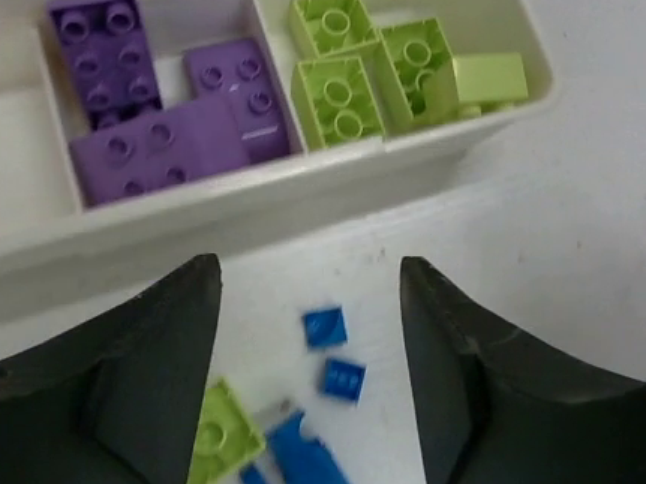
Suppose a hand passes sideways just in front of the lens, blocking the purple blocks at 143,144 later than the green bricks at 337,92. From which side, left or right, did it enter?

right

Which vertical rule-of-thirds line is the purple blocks at 143,144 farther from: left or right?

right

